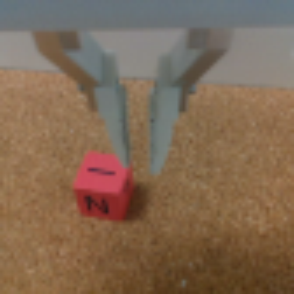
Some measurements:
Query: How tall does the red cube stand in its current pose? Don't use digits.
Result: four centimetres
